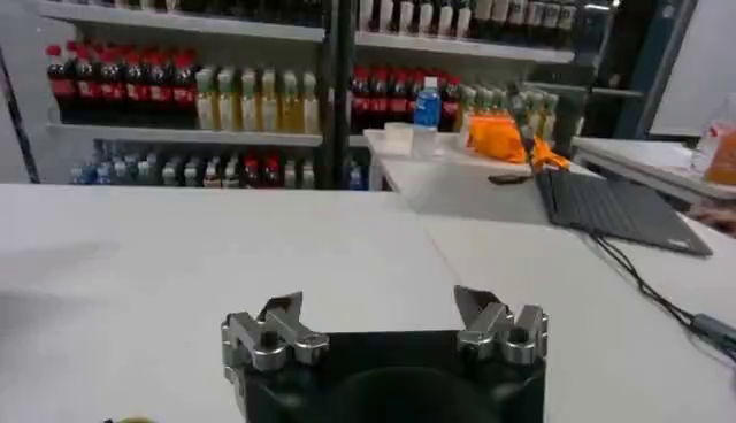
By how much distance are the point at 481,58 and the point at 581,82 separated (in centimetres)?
43.4

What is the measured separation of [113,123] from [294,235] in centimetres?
109.2

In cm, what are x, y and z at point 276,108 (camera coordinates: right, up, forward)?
(-34.4, 39.5, 136.3)

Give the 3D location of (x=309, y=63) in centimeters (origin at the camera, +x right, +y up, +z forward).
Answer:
(-26.8, 66.3, 162.6)

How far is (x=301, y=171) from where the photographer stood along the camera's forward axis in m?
1.539

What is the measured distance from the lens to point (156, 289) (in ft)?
1.404

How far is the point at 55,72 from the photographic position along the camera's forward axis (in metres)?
1.205

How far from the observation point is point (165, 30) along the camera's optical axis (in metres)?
1.451

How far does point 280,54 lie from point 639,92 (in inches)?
89.79

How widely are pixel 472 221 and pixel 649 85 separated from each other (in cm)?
246.6

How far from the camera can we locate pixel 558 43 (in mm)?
1517

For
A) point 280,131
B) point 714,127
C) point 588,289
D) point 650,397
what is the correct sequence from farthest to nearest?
point 280,131
point 714,127
point 588,289
point 650,397

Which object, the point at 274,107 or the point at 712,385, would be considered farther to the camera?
the point at 274,107

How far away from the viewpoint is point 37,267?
17.55 inches

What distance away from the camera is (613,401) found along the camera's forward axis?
335mm

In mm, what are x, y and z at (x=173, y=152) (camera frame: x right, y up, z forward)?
(-814, 272, 1545)

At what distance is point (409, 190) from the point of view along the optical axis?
797 millimetres

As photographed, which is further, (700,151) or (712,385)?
(700,151)

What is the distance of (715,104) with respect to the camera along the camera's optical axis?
246.9cm

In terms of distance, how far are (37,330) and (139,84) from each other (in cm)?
114.7

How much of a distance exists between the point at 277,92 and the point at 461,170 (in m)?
0.776

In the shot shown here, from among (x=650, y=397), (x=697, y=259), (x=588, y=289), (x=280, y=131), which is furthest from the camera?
(x=280, y=131)

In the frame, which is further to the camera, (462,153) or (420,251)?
(462,153)
